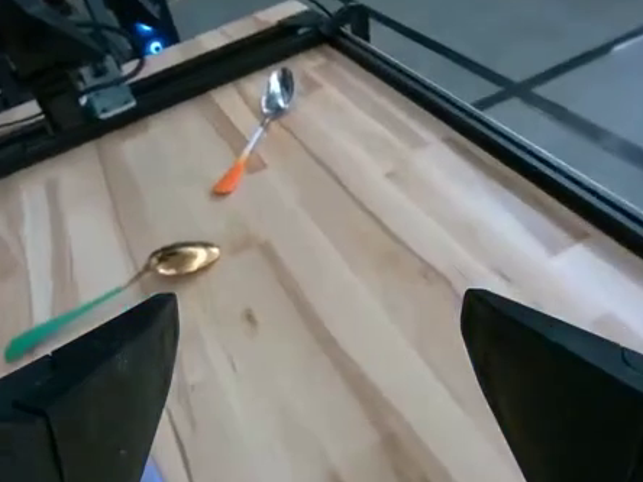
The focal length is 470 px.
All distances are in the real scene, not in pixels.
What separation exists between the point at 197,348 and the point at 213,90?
0.395 metres

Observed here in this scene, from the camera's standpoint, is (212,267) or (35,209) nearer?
(212,267)

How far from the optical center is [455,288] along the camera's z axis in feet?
1.227

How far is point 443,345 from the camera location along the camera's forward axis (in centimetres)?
34.4

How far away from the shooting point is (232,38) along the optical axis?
2.372ft

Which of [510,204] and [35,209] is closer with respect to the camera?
[510,204]

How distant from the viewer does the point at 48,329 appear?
39.1 cm

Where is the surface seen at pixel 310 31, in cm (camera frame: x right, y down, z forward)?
(-1.6, -29.6, 66.2)

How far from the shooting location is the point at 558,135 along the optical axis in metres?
1.834

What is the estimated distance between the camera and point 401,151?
1.616ft

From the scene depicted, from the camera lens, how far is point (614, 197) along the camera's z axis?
0.392 m

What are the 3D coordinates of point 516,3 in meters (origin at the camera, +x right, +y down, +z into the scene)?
(1.039, -1.274, 2.583)

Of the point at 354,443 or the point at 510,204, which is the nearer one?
the point at 354,443

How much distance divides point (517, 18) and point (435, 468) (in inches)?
106.29

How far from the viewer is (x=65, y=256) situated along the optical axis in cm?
45.3

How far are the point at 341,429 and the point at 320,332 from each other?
7.5 cm

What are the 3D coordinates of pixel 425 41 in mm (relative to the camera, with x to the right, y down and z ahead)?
(529, -1031, 2463)

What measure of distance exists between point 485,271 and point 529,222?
65 millimetres

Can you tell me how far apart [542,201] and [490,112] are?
1718 mm

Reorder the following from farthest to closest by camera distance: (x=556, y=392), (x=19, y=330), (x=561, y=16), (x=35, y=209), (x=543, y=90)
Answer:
(x=561, y=16), (x=543, y=90), (x=35, y=209), (x=19, y=330), (x=556, y=392)

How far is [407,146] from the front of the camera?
0.494 metres

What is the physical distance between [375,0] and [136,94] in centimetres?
263.9

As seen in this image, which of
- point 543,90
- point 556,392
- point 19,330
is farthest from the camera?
point 543,90
